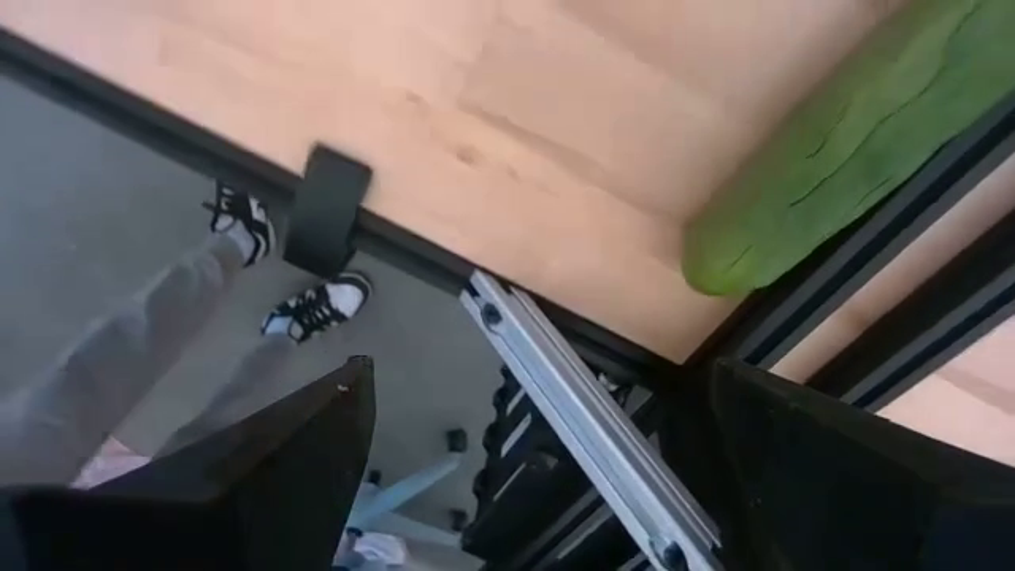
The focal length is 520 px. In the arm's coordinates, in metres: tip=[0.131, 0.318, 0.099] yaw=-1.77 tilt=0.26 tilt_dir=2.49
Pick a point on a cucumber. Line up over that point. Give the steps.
Cucumber: pixel (928, 73)
Going straight down, the gripper lands at: (562, 172)
Offset right in the picture ≈ 0.102 m
Offset up in the picture ≈ 0.045 m
Picture right, in the arm's axes = (cos(yaw), sin(yaw)) = (cos(-1.77), sin(-1.77)) = (-0.198, -0.980)
Picture up, in the arm's axes = (-sin(yaw), cos(yaw)) = (0.980, -0.198)
Move = offset right * picture right + offset up * picture up = 0.102 * (-0.198, -0.980) + 0.045 * (0.980, -0.198) = (0.024, -0.109) m
Target = tip + move = (0.131, 0.318) + (0.024, -0.109) = (0.155, 0.209) m
Distance to move = sqrt(0.024^2 + (-0.109)^2) = 0.112 m
Lined up already (within 0.02 m)? 0.112 >= 0.02, so no
